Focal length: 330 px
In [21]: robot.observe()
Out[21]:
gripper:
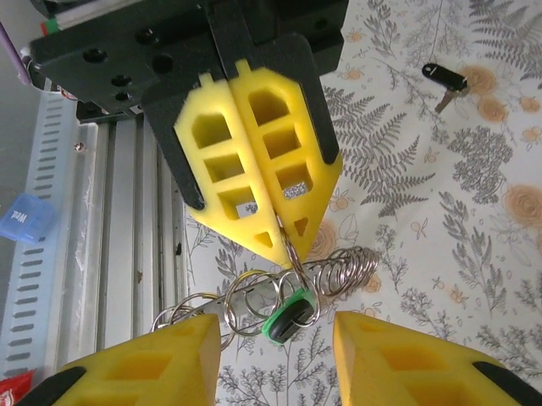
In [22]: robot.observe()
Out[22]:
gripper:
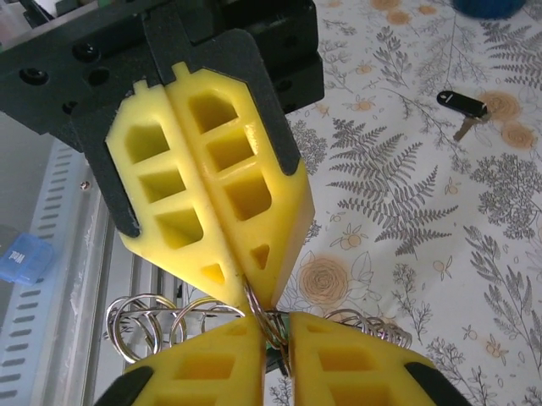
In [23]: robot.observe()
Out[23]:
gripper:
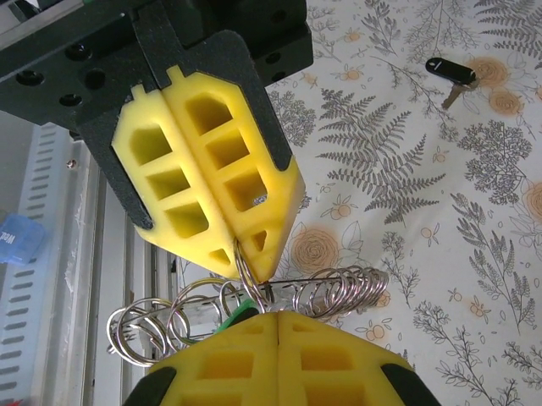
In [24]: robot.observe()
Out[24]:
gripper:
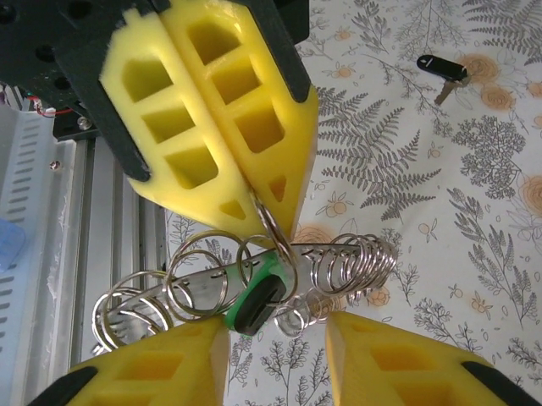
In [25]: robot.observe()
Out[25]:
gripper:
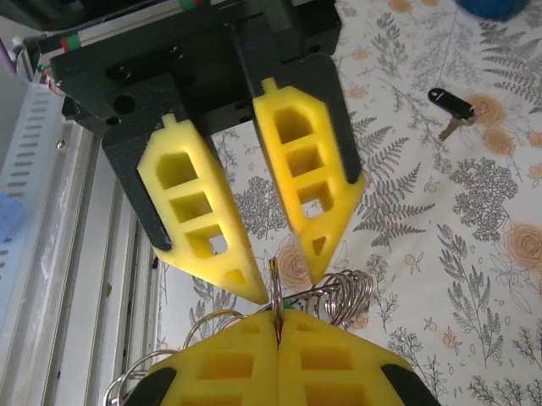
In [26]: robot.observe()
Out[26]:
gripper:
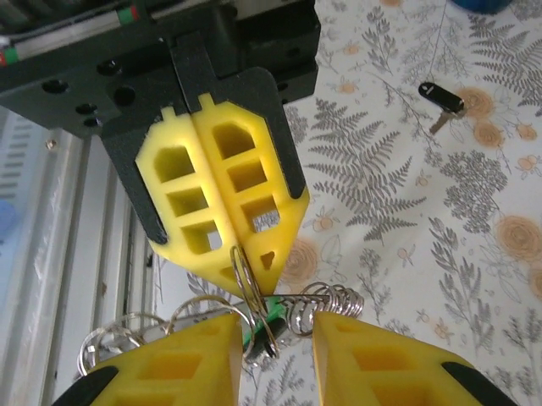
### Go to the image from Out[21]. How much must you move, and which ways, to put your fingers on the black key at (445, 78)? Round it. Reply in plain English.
0.18 metres right, 0.04 metres up and 0.30 metres forward in the hand's frame.

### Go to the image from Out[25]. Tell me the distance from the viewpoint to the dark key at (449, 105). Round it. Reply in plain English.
It's about 0.33 metres away.

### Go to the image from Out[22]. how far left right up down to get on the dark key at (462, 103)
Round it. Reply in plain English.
That's 0.19 metres right and 0.02 metres up.

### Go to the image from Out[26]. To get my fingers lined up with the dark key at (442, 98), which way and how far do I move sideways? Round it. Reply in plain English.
Best guess: 0.17 metres right.

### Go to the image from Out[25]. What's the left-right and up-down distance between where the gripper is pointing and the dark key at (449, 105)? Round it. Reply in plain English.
0.18 metres right and 0.02 metres up should do it.

